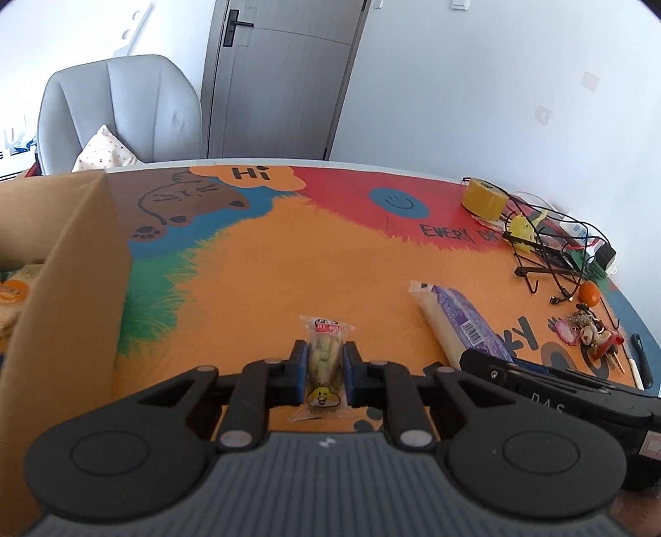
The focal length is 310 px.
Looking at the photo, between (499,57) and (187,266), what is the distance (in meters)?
1.113

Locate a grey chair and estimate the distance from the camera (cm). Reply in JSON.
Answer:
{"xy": [120, 112], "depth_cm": 59.1}

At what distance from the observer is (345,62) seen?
62.16 inches

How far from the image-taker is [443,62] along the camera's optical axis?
95.4 cm

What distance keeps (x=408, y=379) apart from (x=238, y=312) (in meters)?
0.164

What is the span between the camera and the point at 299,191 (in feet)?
1.303

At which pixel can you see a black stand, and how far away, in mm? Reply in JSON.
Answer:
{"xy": [545, 256], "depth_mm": 425}

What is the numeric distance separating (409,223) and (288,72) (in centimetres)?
162.5

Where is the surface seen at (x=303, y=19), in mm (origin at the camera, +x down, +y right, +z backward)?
(-1466, -129, -1301)

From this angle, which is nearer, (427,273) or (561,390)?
(561,390)

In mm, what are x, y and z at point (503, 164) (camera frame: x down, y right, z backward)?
(-355, 564, -819)

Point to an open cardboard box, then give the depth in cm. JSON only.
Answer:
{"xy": [70, 269], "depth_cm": 10.4}

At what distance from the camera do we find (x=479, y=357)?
0.587 feet

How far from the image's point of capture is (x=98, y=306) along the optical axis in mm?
130

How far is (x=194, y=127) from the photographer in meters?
0.715

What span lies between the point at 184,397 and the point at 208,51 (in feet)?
6.020

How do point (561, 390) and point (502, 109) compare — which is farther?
point (502, 109)

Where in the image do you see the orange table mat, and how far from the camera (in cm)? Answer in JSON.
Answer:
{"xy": [256, 289], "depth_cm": 25.0}

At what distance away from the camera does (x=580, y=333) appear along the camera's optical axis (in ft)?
0.972

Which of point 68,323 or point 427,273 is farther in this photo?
point 427,273

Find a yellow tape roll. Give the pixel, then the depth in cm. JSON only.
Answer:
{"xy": [483, 200], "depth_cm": 47.6}

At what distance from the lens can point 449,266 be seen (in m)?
0.343

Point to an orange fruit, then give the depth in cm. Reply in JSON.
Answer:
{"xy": [589, 293], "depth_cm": 35.6}
